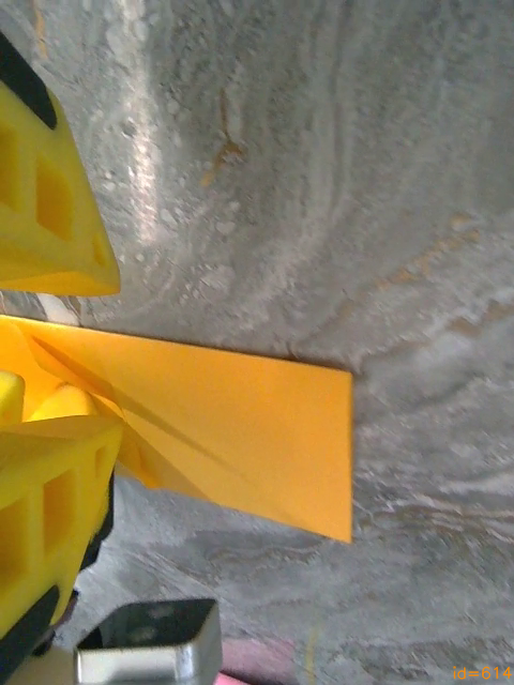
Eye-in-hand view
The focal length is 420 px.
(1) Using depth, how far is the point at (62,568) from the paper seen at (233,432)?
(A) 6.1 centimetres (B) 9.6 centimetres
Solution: B
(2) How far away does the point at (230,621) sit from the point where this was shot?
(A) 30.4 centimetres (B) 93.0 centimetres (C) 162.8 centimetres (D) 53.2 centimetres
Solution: A
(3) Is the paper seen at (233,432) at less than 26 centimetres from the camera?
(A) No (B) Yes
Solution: B
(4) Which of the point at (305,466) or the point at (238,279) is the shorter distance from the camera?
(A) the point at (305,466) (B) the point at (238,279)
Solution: B
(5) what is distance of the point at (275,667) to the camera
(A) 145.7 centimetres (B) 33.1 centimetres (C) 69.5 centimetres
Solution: B
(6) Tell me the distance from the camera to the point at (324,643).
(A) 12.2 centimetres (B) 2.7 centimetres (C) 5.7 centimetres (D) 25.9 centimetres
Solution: D
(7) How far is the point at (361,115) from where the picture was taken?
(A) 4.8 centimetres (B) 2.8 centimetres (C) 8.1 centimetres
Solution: C
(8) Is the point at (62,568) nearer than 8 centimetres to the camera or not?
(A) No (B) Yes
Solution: B
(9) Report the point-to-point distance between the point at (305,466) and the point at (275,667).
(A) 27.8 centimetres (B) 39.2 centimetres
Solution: A
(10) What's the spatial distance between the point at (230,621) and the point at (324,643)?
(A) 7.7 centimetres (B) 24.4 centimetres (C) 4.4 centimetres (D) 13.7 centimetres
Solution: A
